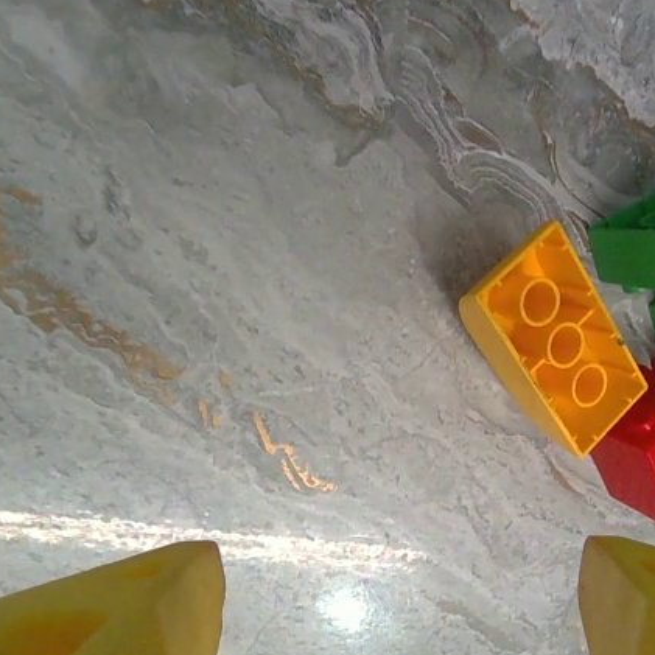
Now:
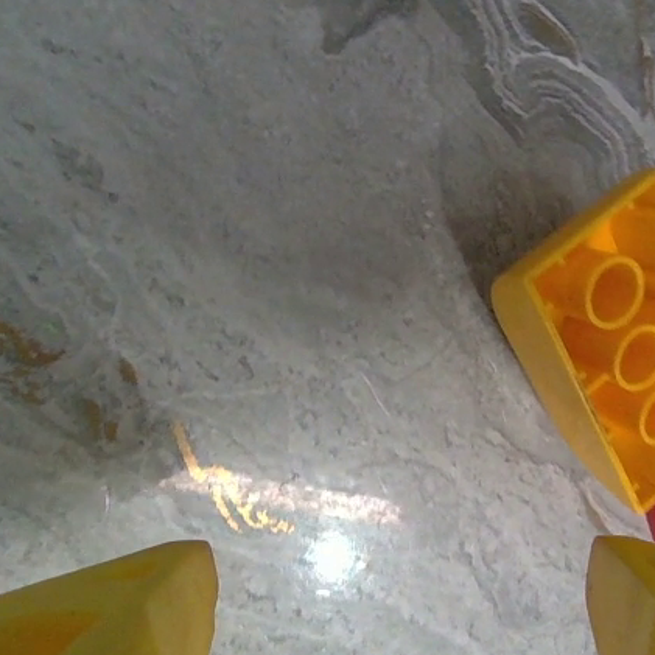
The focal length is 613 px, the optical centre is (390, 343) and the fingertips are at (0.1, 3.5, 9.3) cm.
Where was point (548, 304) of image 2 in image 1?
[494, 312]
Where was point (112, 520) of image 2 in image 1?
[217, 483]
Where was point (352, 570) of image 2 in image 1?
[381, 519]
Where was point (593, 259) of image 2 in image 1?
[523, 280]
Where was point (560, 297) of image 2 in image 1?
[502, 308]
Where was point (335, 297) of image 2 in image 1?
[355, 321]
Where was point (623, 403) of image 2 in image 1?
[557, 378]
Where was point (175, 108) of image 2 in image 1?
[248, 210]
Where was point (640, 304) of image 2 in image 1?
[558, 308]
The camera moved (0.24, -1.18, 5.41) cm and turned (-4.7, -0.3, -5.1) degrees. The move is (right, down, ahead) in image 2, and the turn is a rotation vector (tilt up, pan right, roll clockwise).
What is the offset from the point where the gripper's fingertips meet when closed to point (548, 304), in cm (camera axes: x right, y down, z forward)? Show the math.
Same point in image 1: (494, 312)
Lens distortion: small
With the camera's turn undone = (494, 312) rotated by (4.7, 0.3, 5.1) degrees = (503, 271)
Disparity in x = 503 - 548 = -45 px
Pixels from centre = 503 - 390 = 113 px
Depth = (focal length * move right - pixels from centre * move ahead) / disparity = (613 * 0.24 - 113 * 5.41) / (-45) = (147.12 - 611.33) / (-45) = -464.21 / (-45) = 10.3 cm
Right of the camera = (x - centre x) * depth / focal length = (548 - 390) * 10.3 / 613 = 2.7 cm
Down from the camera = (y - centre y) * depth / focal length = (304 - 343) * 10.3 / 613 = -0.7 cm
Offset = (right, down, depth) - fingertips = (2.7, -0.7, 10.3) - (0.1, 3.5, 9.3) = (2.6, -4.2, 1.0) cm
Would closing now pinch that exact spot? no
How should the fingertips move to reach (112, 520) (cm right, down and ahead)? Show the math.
Same point in image 1: (217, 483)
Lens distortion: small
With the camera's turn undone = (217, 483) rotated by (4.7, 0.3, 5.1) degrees = (214, 415)
Disparity in y = 415 - 520 = -105 px
Pixels from centre = 415 - 343 = 72 px
Depth = (focal length * move down - pixels from centre * move ahead) / disparity = (613 * (-1.18) - 72 * 5.41) / (-105) = (-723.34 - 389.52) / (-105) = -1112.86 / (-105) = 10.6 cm
Right of the camera = (x - centre x) * depth / focal length = (112 - 390) * 10.6 / 613 = -4.8 cm
Down from the camera = (y - centre y) * depth / focal length = (520 - 343) * 10.6 / 613 = 3.1 cm
Offset = (right, down, depth) - fingertips = (-4.8, 3.1, 10.6) - (0.1, 3.5, 9.3) = (-4.9, -0.4, 1.3) cm
Would closing now pinch that exact spot? maybe
